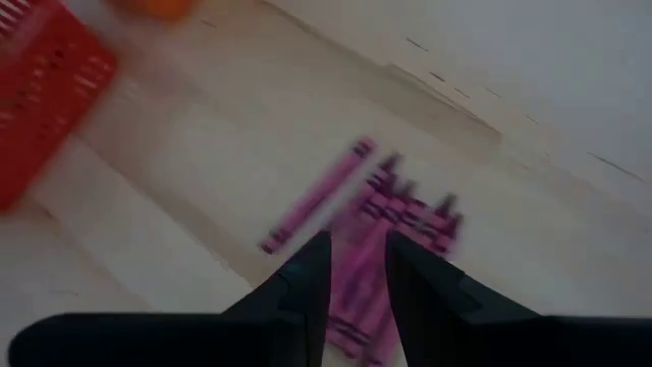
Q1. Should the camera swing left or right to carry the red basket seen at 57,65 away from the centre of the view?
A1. right

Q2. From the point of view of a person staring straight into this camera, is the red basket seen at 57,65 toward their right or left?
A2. right

